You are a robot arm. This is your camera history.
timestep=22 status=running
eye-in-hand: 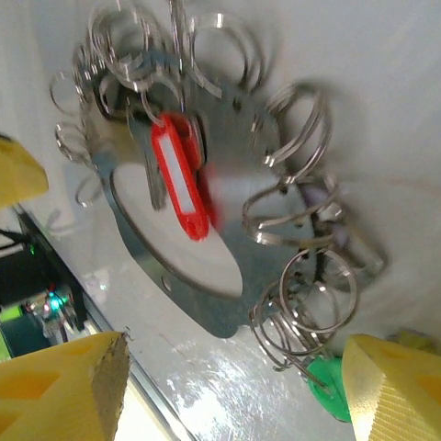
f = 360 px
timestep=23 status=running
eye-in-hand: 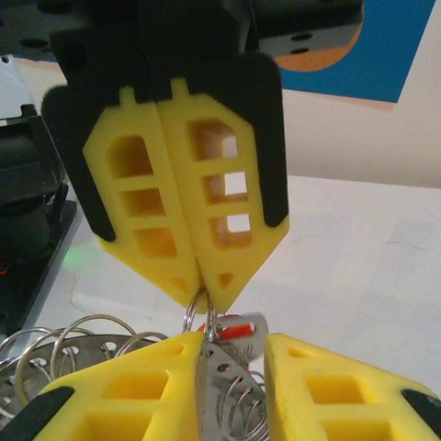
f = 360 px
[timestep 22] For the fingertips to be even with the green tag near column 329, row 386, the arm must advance 1.0 cm.
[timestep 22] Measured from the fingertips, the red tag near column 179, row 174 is 6.6 cm away.
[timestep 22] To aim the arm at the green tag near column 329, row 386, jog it 3.0 cm right and 2.6 cm down.
